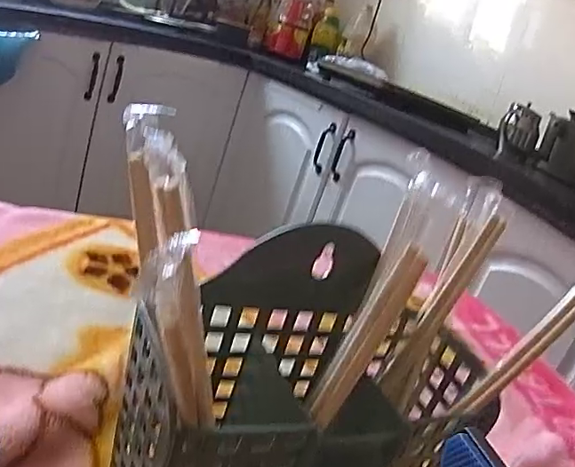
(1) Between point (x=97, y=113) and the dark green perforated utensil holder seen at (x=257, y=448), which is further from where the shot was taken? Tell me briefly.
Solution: Point (x=97, y=113) is deeper.
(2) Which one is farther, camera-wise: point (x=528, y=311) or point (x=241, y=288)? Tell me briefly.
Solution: Point (x=528, y=311).
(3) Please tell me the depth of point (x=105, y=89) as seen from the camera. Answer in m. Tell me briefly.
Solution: Depth: 1.32 m.
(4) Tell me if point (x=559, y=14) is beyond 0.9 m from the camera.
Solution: yes
